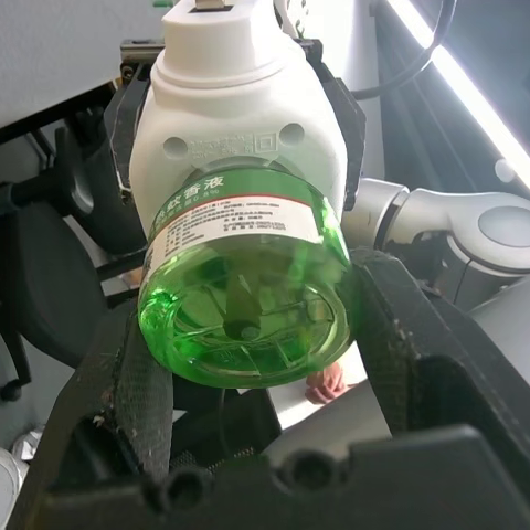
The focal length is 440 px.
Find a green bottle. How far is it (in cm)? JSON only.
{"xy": [245, 295], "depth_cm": 8.4}
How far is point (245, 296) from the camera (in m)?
0.084
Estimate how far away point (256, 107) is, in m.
0.096
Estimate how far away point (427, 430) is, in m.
0.068
